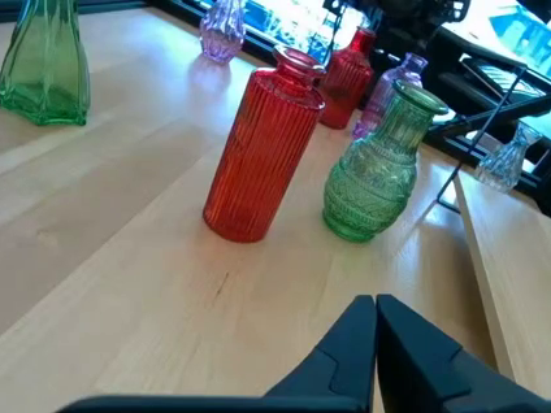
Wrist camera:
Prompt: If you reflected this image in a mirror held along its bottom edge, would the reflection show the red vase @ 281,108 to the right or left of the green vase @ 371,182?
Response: Left.

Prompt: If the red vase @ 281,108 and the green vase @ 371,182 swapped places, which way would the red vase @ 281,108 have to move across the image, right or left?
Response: Right.

